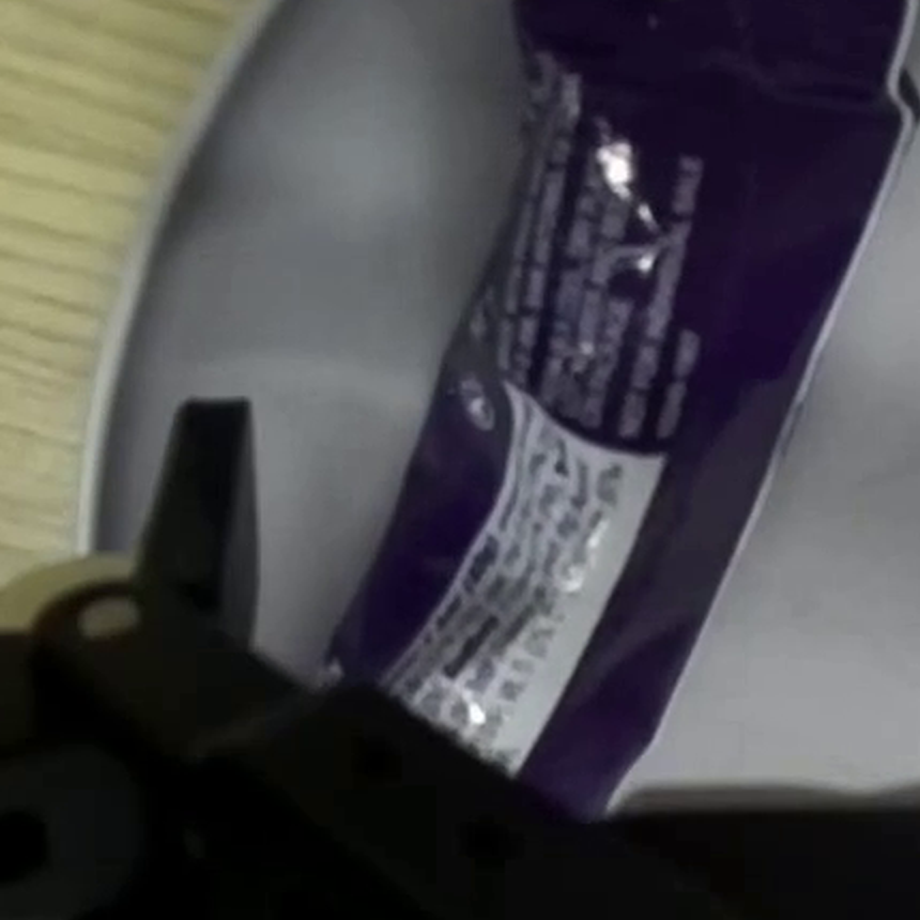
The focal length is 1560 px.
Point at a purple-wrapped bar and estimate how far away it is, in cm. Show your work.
Pixel: (715, 1)
Edge pixels: (490, 261), (816, 352)
Size in the image = √((816 - 490)² + (352 - 261)²) = 338 px
Real size ≈ 3.3 cm
Depth = focal length × real size / size in the image = 1560 × 3.3 / 338 = 15.2 cm
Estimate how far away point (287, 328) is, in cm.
17.6
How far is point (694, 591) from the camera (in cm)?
15.8
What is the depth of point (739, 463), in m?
0.152
